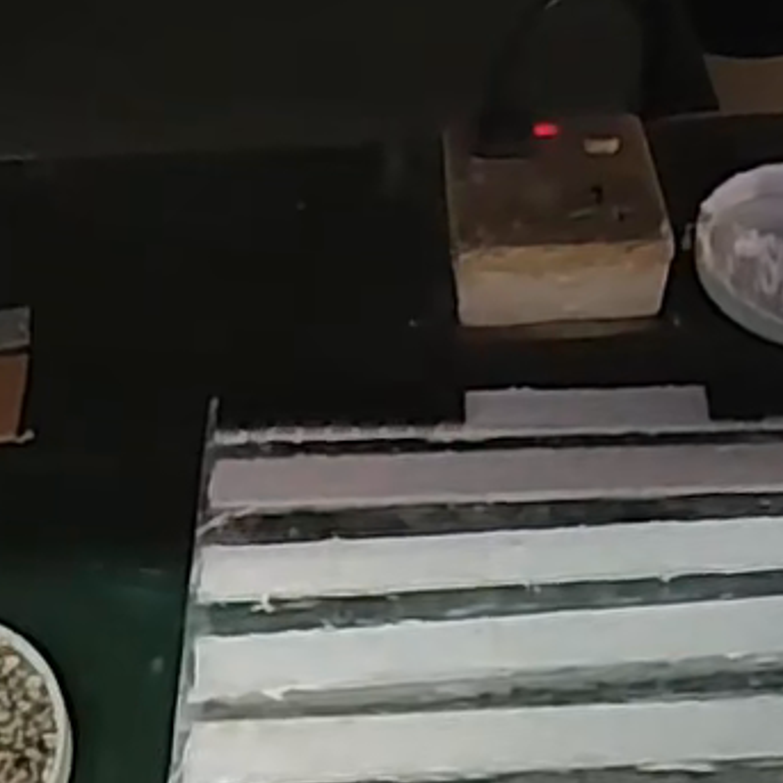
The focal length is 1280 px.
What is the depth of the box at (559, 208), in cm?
54.1
